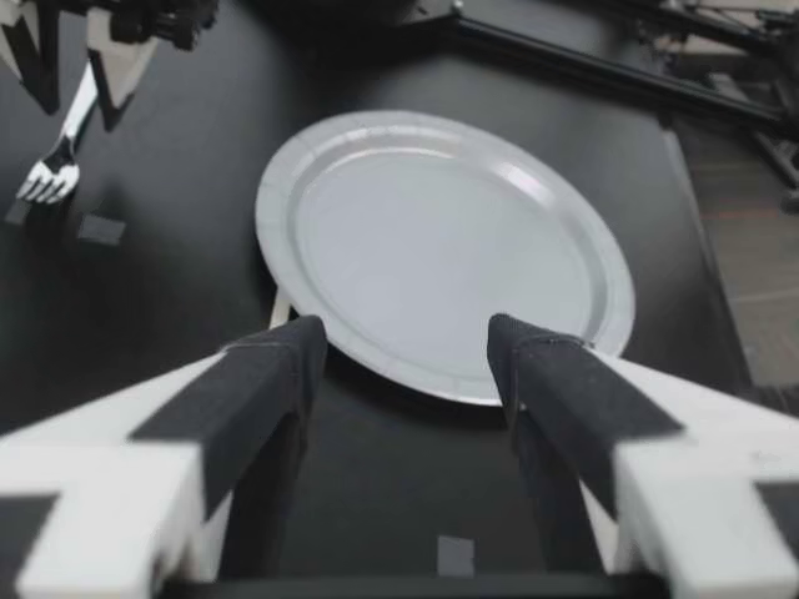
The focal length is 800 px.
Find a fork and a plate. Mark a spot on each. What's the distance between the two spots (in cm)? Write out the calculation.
Fork: pixel (54, 175), depth ~ 47.8 cm
Plate: pixel (408, 225), depth ~ 54.6 cm
Offset in the image plane ~ 21.3 cm
Depth offset = 54.6 - 47.8 = 6.8 cm
Straight-line distance = sqrt(offset in the image plane**2 + depth offset**2) = sqrt(21.3**2 + 6.8**2) = 22.4 cm
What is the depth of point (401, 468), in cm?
42.2
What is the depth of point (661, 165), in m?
0.699
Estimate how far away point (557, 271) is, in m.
0.559
